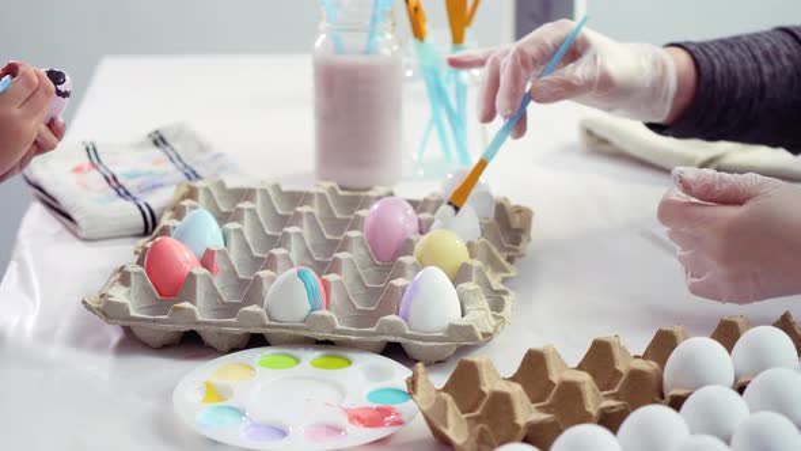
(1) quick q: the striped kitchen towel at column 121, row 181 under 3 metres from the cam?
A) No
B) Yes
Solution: B) Yes
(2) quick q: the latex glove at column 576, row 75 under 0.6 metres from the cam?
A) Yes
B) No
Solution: B) No
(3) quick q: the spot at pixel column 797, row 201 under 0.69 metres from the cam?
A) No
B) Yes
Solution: A) No
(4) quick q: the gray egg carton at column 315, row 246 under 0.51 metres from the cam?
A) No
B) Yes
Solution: A) No
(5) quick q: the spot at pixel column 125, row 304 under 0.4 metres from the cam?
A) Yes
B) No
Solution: B) No
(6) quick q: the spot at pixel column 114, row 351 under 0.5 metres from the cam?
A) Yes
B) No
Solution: B) No
